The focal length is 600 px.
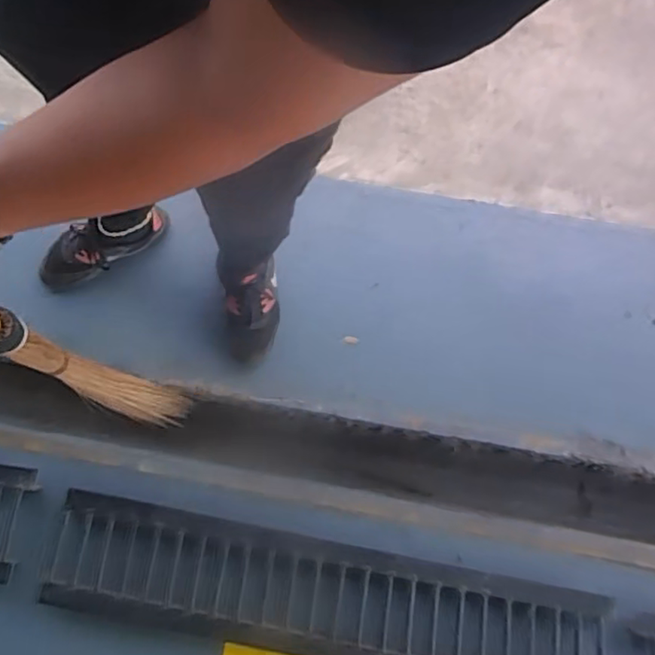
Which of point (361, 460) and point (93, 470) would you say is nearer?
point (93, 470)

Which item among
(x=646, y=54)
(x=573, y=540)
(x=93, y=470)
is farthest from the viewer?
(x=646, y=54)

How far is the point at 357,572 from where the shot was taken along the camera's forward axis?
3.681 ft

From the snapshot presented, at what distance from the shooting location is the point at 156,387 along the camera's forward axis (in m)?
1.164

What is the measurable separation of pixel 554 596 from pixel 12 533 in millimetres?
952

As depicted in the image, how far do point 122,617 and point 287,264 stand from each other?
0.699m

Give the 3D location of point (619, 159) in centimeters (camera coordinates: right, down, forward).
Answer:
(65.4, -38.6, 140.3)

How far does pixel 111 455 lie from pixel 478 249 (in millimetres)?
869

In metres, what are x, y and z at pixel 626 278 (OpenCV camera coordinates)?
(0.631, -0.112, 1.359)

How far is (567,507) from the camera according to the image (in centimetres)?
132.1

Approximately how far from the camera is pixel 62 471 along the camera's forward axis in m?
1.096

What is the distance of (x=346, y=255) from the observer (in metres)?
1.285

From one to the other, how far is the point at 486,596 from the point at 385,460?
283 millimetres

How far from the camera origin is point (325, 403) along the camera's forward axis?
1203 millimetres

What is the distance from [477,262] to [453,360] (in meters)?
0.228

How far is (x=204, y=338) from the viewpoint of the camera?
3.814 feet

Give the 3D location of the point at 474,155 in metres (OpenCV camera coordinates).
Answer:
(0.326, -0.392, 1.360)

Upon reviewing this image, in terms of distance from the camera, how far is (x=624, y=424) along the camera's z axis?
4.147 ft

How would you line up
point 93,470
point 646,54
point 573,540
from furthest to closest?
point 646,54 → point 573,540 → point 93,470

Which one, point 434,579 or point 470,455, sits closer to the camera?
point 434,579

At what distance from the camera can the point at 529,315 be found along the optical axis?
52.03 inches

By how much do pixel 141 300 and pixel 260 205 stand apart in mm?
561
